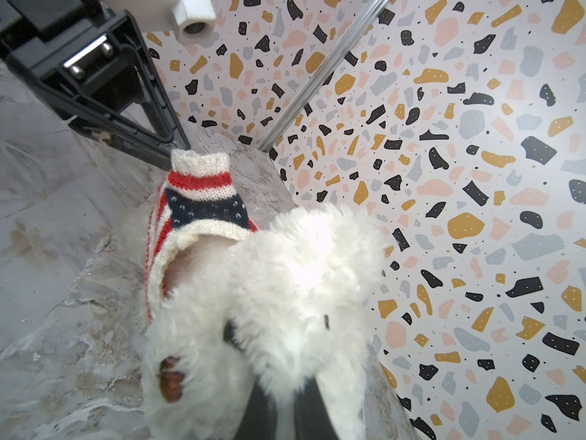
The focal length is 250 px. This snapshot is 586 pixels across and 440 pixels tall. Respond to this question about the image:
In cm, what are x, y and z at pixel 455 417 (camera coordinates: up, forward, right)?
(-40.0, 55.4, 35.0)

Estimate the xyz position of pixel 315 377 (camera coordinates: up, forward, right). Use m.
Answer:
(-0.042, 0.071, 0.006)

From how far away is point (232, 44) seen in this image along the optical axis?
2.038 feet

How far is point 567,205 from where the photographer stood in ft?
1.592

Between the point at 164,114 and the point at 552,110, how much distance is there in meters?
0.701

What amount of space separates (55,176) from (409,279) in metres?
0.708

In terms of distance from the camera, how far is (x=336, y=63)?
778mm

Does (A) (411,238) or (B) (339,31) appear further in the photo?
(B) (339,31)

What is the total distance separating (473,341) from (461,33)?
2.172ft

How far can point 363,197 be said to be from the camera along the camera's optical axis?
711 millimetres

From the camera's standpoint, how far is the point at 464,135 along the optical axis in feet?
1.914

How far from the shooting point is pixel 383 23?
2.323 feet

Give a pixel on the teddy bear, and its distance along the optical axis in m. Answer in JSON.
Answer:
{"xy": [282, 274], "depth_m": 0.094}

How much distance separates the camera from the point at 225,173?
0.532 feet

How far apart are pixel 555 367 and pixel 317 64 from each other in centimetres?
87.7

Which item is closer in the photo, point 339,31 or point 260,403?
point 260,403

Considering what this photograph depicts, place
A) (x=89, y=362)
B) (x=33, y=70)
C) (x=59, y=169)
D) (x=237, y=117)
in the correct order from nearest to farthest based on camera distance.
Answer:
(x=33, y=70) < (x=89, y=362) < (x=59, y=169) < (x=237, y=117)

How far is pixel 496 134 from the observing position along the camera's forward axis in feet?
1.806
